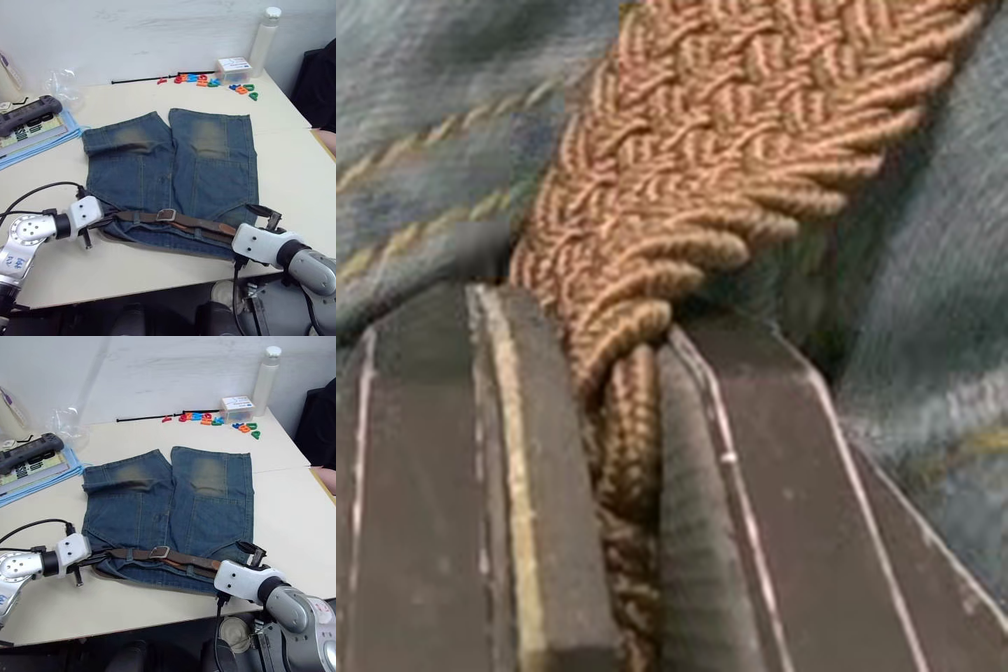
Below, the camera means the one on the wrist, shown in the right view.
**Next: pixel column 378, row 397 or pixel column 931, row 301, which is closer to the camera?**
pixel column 378, row 397

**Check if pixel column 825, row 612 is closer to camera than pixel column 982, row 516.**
yes

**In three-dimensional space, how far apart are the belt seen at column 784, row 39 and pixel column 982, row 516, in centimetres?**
4.1 cm

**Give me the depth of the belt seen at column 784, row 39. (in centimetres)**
10.8 cm

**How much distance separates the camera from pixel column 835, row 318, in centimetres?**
10.5 cm

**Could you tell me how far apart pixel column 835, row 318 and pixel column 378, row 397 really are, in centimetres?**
3.9 cm

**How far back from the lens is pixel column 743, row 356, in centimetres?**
9.0 cm

